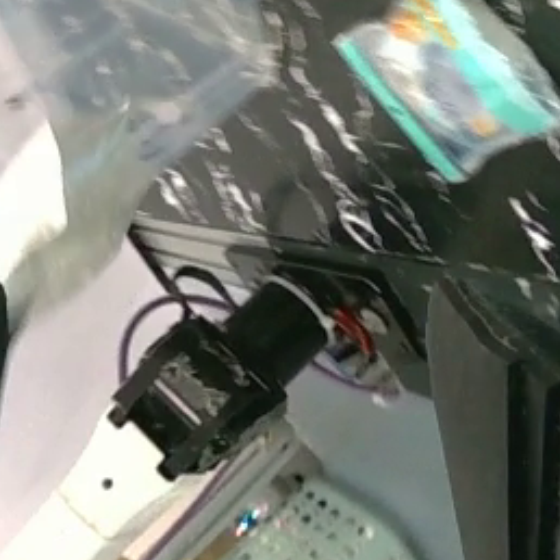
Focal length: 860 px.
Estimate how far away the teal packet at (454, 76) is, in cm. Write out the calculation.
Real size ≈ 6.7 cm
Edges: (394, 4), (511, 144)
Size in the image = √((511 - 394)² + (144 - 4)²) = 182 px
Distance from the camera = focal length · real size / size in the image = 860 · 6.7 / 182 = 31.7 cm
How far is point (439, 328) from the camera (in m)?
0.140
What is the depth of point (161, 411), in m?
0.516
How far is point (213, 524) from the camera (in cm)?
90.4
